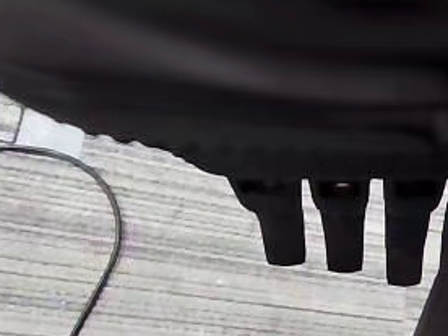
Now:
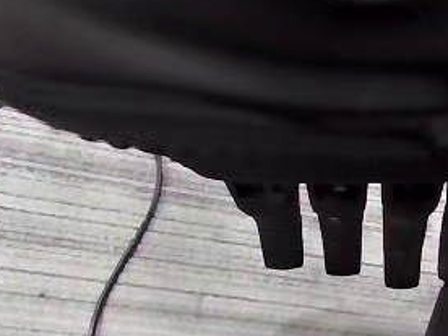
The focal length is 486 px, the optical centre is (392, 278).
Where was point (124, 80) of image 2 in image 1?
on the gripper
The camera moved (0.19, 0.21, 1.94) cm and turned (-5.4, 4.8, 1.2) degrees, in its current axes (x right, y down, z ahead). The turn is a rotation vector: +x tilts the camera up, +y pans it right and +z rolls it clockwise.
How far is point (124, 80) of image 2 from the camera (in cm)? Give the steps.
Match in image 1: it moves with the camera, so can't triangulate
Estimated depth ~ 4.8 cm
